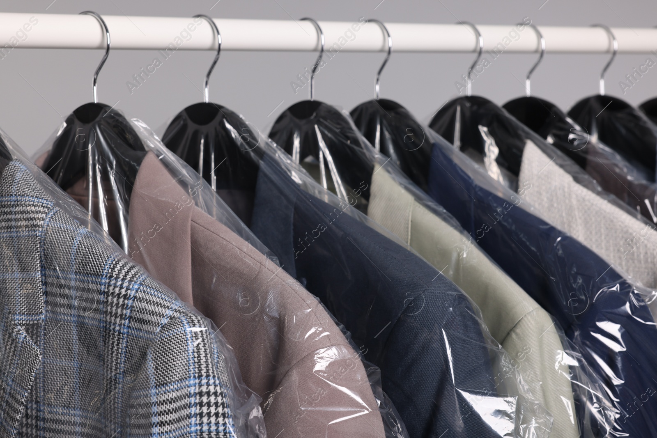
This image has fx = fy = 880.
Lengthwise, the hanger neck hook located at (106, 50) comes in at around eight centimetres.
